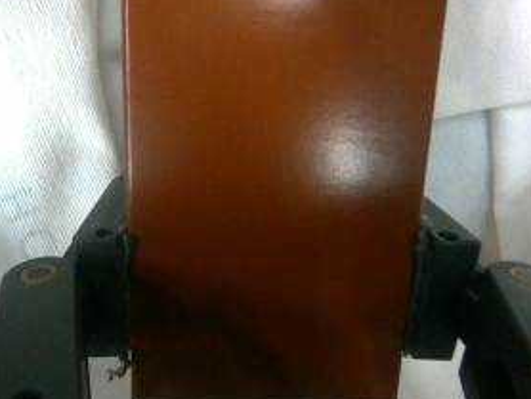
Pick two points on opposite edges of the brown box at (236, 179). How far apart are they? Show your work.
True size ≈ 5.4 cm
Edges: (128, 179), (423, 179)
Apparent size = 423 − 128 = 295 px
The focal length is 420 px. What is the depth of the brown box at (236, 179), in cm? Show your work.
Depth = focal length × true size ÷ apparent size = 420 × 5.4 ÷ 295 = 7.7 cm
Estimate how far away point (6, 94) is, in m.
0.102
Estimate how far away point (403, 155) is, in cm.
7.5
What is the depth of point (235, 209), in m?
0.078
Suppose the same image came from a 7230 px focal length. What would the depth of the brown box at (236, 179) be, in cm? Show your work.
Depth = focal length × true size ÷ apparent size = 7230 × 5.4 ÷ 295 = 132.3 cm
